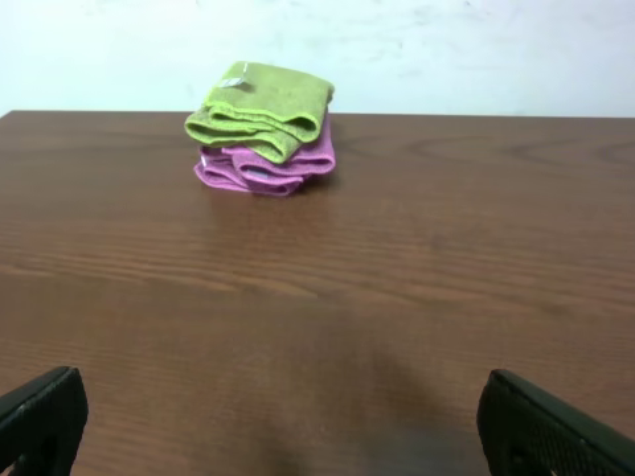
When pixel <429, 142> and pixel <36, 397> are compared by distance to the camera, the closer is pixel <36, 397>.
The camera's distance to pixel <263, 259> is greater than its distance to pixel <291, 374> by 8.6 cm.
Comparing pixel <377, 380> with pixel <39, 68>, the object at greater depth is pixel <39, 68>.
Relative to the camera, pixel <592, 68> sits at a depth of 56.4 cm.
